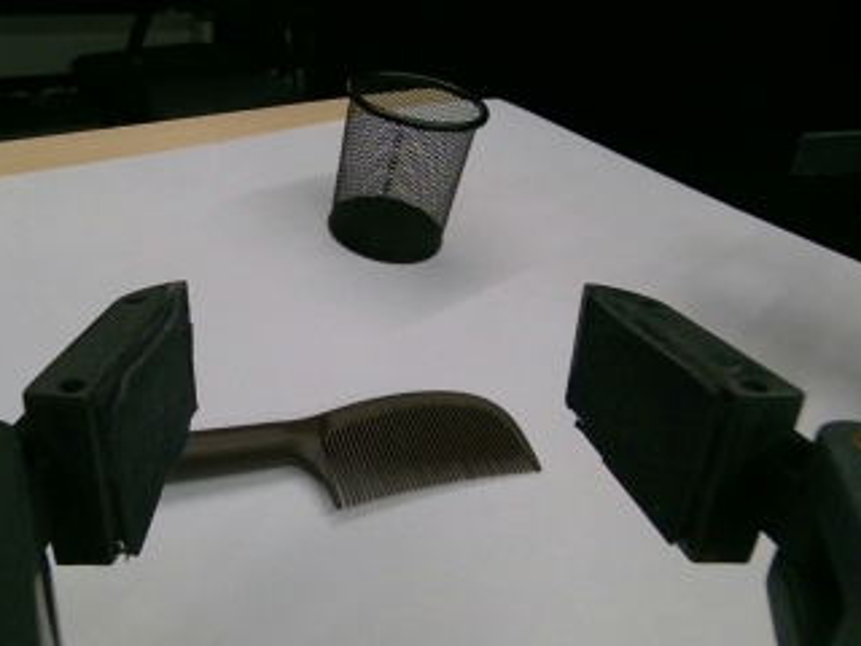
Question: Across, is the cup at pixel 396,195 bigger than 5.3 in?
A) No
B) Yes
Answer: A

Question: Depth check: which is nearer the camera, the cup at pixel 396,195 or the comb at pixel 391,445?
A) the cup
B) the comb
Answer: B

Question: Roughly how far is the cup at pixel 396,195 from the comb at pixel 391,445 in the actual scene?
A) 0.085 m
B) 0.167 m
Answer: B

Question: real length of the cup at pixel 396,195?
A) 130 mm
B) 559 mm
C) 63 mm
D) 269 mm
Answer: A

